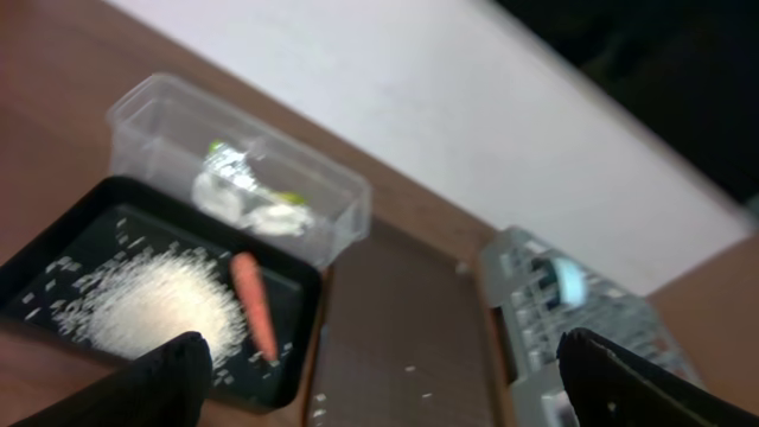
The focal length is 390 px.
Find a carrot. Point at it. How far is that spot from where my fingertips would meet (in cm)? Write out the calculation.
Where the fingertips would meet: pixel (378, 350), depth ≈ 9.5 cm
Carrot: pixel (249, 285), depth ≈ 44.4 cm
Ahead = object depth − fingertip depth = 44.4 − 9.5 = 34.9 cm
Right of the fingertips ≈ -15.2 cm
Down from the fingertips ≈ 4.8 cm
Distance = √(ahead² + right² + down²) = √(34.9² + (-15.2)² + 4.8²) = 38.4 cm
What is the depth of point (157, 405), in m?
0.08
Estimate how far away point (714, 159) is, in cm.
85.7
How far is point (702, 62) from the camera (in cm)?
73.6
